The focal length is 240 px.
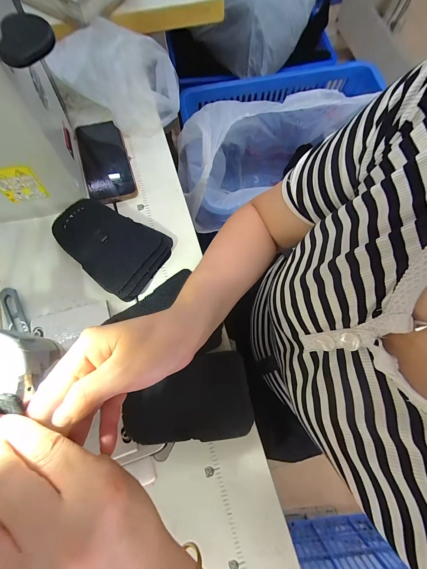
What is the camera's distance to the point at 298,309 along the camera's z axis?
22.9 centimetres

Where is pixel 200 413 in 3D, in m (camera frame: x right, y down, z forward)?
(-0.016, 0.162, 0.308)

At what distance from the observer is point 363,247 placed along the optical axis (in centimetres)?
17.7

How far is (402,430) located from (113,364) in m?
0.201

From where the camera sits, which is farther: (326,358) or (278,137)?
(278,137)

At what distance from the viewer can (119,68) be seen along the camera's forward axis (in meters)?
0.391

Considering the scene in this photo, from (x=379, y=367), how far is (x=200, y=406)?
21.8 centimetres

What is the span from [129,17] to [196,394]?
2.351 feet

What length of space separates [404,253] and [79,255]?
1.200 feet

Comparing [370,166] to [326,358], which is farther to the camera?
[326,358]

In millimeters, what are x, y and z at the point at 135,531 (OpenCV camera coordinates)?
(-43, 134, 133)

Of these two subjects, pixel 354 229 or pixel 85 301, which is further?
pixel 85 301

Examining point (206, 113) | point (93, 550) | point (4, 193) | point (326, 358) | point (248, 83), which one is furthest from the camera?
point (248, 83)

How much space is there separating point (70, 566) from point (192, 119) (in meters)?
0.708

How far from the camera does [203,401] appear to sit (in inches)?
12.34

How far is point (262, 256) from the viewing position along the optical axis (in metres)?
0.307

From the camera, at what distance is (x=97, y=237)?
35.2 cm

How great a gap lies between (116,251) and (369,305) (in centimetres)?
31.5

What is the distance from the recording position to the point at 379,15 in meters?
1.360

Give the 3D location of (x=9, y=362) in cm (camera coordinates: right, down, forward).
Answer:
(-14.0, 5.3, 16.8)

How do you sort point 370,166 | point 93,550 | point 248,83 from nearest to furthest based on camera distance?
point 93,550
point 370,166
point 248,83

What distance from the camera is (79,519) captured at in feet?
0.382

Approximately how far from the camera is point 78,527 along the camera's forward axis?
11.5cm
